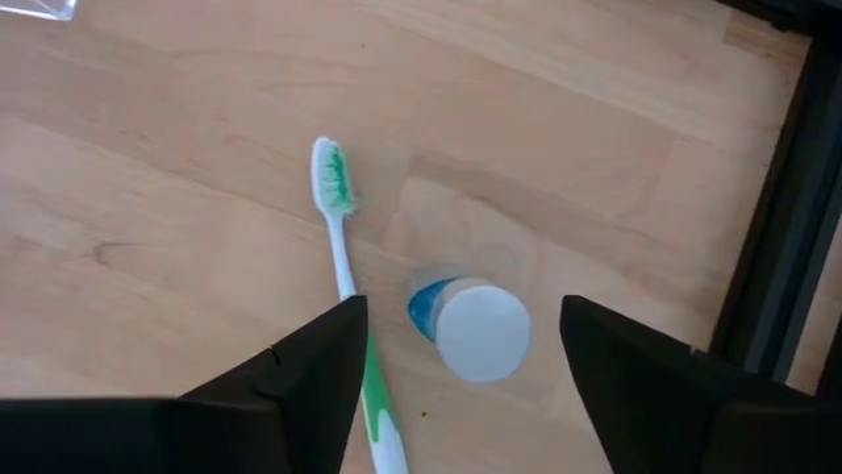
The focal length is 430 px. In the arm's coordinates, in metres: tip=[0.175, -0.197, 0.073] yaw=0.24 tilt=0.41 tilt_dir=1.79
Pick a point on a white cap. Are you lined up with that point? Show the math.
White cap: pixel (474, 331)
Spot straight below the gripper: (463, 310)
Offset right in the image ≈ 0.003 m
Offset up in the image ≈ -0.005 m
Image right, in the arm's axes = (cos(yaw), sin(yaw)) = (cos(0.24), sin(0.24)) = (0.971, 0.238)
Image up, in the arm's axes = (-sin(yaw), cos(yaw)) = (-0.238, 0.971)
Move = offset right × image right + offset up × image up = 0.003 × (0.971, 0.238) + (-0.005) × (-0.238, 0.971) = (0.004, -0.004) m
Target = tip + move = (0.175, -0.197) + (0.004, -0.004) = (0.179, -0.201) m
Length of the move = √(0.004² + (-0.004)²) = 0.006 m
Lined up (within 0.02 m)? 0.006 < 0.02, so yes
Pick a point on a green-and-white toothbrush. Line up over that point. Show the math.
Green-and-white toothbrush: pixel (345, 282)
Spot straight below the gripper: (463, 310)
Offset right in the image ≈ -0.042 m
Offset up in the image ≈ 0.004 m
Image right, in the arm's axes = (cos(yaw), sin(yaw)) = (cos(0.24), sin(0.24)) = (0.971, 0.238)
Image up, in the arm's axes = (-sin(yaw), cos(yaw)) = (-0.238, 0.971)
Move = offset right × image right + offset up × image up = -0.042 × (0.971, 0.238) + 0.004 × (-0.238, 0.971) = (-0.042, -0.006) m
Target = tip + move = (0.175, -0.197) + (-0.042, -0.006) = (0.133, -0.203) m
Length of the move = √((-0.042)² + (-0.006)²) = 0.042 m
Already lined up (within 0.02 m)? 0.042 ≥ 0.02, so no
